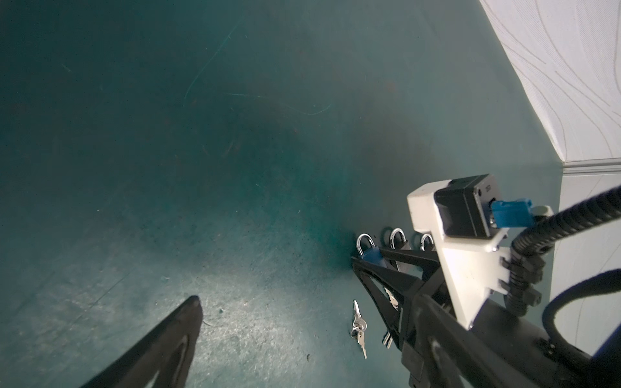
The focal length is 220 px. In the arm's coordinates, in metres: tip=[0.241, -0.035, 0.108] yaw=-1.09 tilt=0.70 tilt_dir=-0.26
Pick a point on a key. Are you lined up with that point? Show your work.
Key: pixel (361, 333)
Where the gripper would land if lowered straight down: (243, 254)
Offset right in the picture ~ 0.131 m
Offset up in the picture ~ -0.099 m
Picture right, in the arm's axes = (cos(yaw), sin(yaw)) = (cos(-1.09), sin(-1.09)) = (0.462, -0.887)
Picture up, in the arm's axes = (-sin(yaw), cos(yaw)) = (0.887, 0.462)
Move = offset right * picture right + offset up * picture up = 0.131 * (0.462, -0.887) + (-0.099) * (0.887, 0.462) = (-0.027, -0.162) m
Goal = tip + move = (0.241, -0.035) + (-0.027, -0.162) = (0.214, -0.197) m
Distance to move = sqrt((-0.027)**2 + (-0.162)**2) = 0.164 m
Lined up (within 0.02 m)? 0.164 >= 0.02, so no
